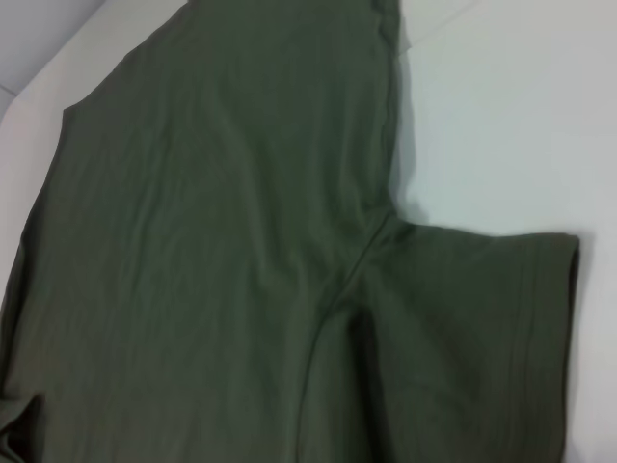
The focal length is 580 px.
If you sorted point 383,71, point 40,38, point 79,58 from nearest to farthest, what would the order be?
point 383,71 → point 79,58 → point 40,38

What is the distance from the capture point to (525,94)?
0.284 metres

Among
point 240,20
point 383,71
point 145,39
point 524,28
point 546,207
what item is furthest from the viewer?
point 145,39

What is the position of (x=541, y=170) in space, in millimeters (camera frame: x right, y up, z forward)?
(100, 28, 259)

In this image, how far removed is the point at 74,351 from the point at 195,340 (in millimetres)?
165

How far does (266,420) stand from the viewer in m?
0.298

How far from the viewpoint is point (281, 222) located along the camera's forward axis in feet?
1.190

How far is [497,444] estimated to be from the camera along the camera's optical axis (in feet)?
0.708

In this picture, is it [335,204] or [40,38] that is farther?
[40,38]

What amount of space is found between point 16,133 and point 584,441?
102.0 cm

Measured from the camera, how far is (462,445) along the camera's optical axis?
223 mm

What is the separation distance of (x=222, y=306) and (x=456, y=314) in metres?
0.169

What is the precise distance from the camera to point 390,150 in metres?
0.328

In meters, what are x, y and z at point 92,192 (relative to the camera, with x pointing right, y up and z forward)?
(-0.234, 0.044, 0.622)

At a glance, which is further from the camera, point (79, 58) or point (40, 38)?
point (40, 38)

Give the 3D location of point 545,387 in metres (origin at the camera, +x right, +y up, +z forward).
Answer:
(0.085, -0.056, 0.216)

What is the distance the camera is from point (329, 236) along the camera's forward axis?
32.5cm

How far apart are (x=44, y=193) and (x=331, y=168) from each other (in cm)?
51.0

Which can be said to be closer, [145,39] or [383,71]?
[383,71]

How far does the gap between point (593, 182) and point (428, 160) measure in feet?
0.287

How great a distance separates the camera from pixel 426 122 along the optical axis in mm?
322

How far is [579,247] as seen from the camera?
0.767 ft

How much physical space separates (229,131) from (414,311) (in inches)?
10.27
